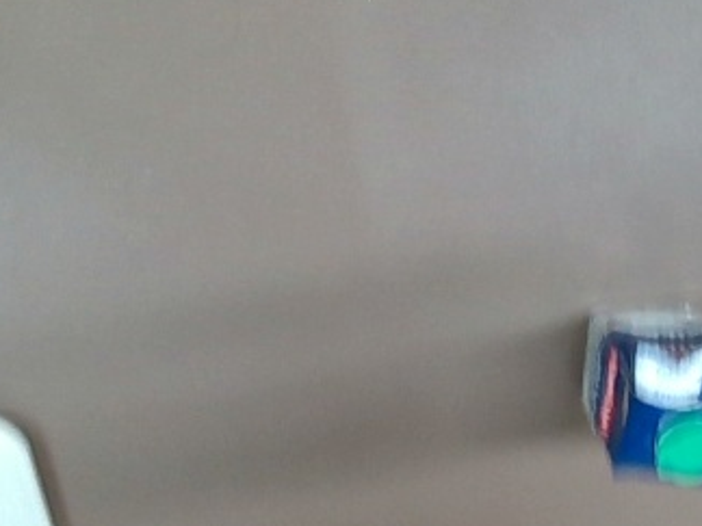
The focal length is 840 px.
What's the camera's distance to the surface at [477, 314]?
The depth is 603 millimeters.
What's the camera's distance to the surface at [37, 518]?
The depth is 683 millimeters.
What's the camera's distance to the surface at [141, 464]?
The depth is 668 millimeters.
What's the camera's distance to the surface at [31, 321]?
The depth is 672 millimeters.
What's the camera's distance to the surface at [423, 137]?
The depth is 597 millimeters.
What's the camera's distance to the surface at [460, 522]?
The depth is 622 millimeters.
